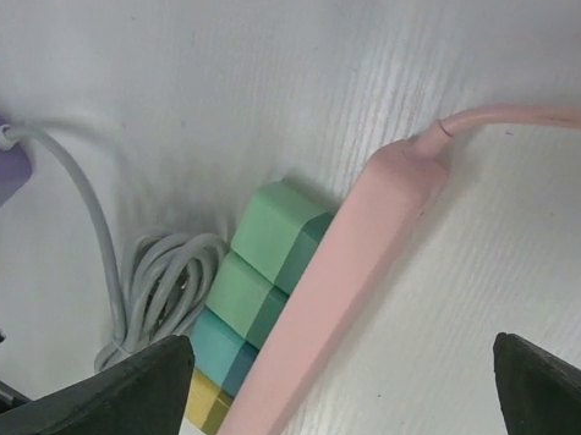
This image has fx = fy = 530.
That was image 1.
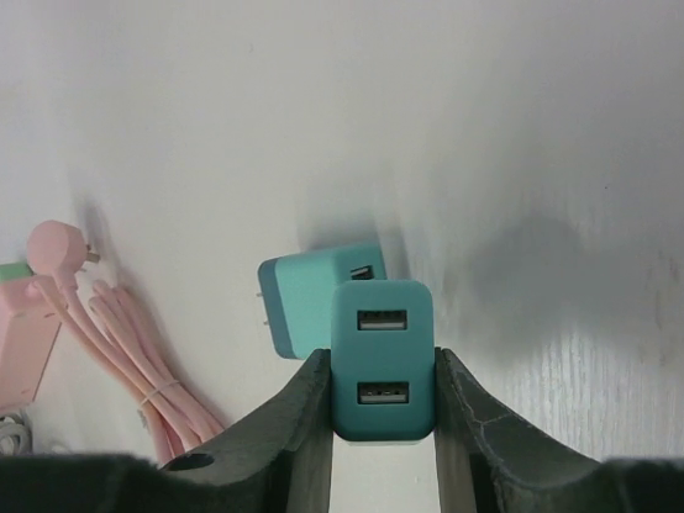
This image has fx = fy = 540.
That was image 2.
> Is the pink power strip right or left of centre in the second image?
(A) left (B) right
A
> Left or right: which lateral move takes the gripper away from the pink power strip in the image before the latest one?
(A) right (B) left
B
